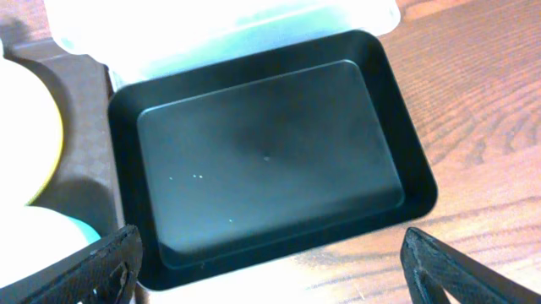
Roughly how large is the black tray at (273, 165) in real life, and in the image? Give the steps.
Real size ~ 27.1 cm
Opposite edges: (121, 194), (408, 116)
Size in the image = sqrt((408 - 121)**2 + (194 - 116)**2) = 297 px
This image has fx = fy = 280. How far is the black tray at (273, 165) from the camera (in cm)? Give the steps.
Distance = focal length * real size / size in the image = 280 * 27.1 / 297 = 25.5 cm
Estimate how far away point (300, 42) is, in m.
0.268
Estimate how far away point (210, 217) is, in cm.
27.1
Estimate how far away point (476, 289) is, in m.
0.059
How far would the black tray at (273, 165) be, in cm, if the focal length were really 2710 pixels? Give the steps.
Distance = focal length * real size / size in the image = 2710 * 27.1 / 297 = 247.3 cm
